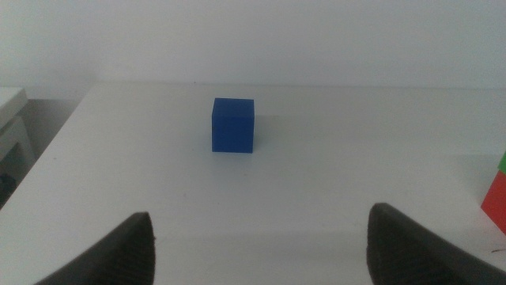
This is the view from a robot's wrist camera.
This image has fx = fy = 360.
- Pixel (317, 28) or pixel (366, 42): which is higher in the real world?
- Pixel (317, 28)
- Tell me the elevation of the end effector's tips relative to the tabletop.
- 15.3 cm
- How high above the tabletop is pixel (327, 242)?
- 0.0 cm
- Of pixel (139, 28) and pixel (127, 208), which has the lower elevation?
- Pixel (127, 208)
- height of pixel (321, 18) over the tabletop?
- 11.8 cm
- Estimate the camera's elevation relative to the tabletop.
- 24.1 cm
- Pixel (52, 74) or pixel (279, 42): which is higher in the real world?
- Pixel (279, 42)
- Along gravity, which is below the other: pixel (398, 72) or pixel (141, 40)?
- Pixel (398, 72)
